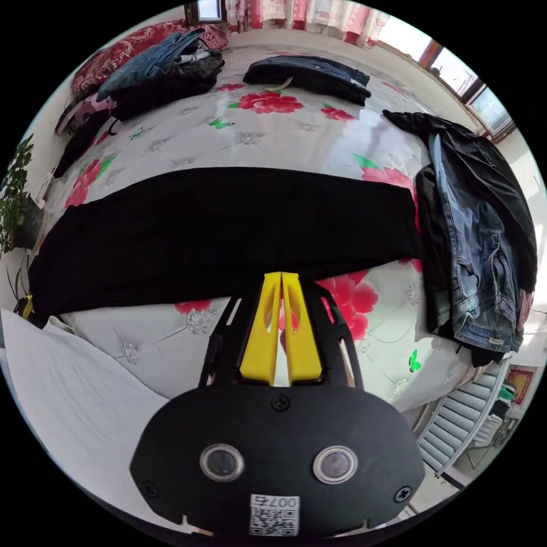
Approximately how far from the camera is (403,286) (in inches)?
7.43

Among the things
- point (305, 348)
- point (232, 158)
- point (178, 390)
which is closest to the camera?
point (305, 348)

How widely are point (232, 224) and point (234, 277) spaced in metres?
0.062

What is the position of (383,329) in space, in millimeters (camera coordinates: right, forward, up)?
(147, 180, -68)

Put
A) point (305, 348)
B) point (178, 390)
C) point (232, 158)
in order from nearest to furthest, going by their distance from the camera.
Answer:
1. point (305, 348)
2. point (178, 390)
3. point (232, 158)

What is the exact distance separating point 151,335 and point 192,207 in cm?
17.1

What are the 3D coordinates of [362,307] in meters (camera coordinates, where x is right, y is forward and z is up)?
(0.111, 0.183, -0.035)

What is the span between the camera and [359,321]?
180 millimetres

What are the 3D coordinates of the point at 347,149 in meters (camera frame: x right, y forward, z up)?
(0.133, 0.215, 0.238)

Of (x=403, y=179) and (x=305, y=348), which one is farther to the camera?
(x=403, y=179)

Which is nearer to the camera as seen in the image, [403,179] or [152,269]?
[152,269]

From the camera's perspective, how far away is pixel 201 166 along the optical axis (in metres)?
0.195

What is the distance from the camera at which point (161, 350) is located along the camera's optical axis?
156 millimetres

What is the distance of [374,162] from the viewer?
0.215 meters

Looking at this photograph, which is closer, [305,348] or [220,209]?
[305,348]

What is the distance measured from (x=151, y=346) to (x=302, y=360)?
0.197 m

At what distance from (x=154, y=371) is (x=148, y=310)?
0.081 metres

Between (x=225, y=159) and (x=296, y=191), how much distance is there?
4.86 inches

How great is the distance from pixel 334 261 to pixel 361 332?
3.80 inches

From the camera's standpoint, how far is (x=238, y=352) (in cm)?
6.6

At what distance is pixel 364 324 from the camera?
18.0cm

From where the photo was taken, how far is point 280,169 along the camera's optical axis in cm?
19.7

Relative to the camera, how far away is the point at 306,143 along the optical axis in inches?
8.29
